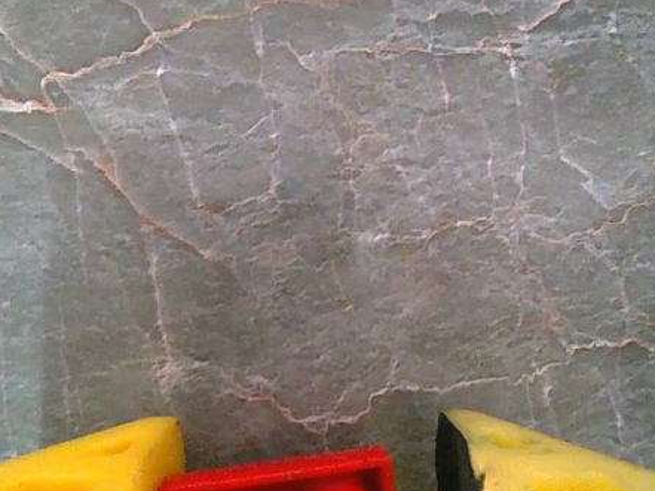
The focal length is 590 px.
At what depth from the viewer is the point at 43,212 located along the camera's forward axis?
0.299ft

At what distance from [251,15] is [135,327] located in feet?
0.177

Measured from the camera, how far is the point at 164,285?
9.4cm

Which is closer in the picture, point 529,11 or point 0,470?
point 0,470

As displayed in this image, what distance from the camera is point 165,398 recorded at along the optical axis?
3.74 inches

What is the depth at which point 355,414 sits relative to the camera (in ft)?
0.323

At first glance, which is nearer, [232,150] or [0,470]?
[0,470]

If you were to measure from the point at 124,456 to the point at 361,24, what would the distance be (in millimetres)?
74

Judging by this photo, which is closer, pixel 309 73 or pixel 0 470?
pixel 0 470

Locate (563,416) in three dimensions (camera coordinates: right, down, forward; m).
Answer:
(0.040, 0.029, 0.102)

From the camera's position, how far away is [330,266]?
9.7 centimetres

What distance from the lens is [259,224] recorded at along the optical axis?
9.5 cm

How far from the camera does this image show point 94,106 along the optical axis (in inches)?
3.58

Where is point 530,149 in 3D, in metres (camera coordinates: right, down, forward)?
(0.034, -0.016, 0.099)

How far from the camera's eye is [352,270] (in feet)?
0.318

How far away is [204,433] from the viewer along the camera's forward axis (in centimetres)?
9.6

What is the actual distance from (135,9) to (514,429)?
8.6 centimetres

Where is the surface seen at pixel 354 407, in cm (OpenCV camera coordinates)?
(0.4, 2.7, 9.8)

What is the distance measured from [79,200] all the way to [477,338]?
0.228 ft

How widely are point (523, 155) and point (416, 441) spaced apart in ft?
0.169
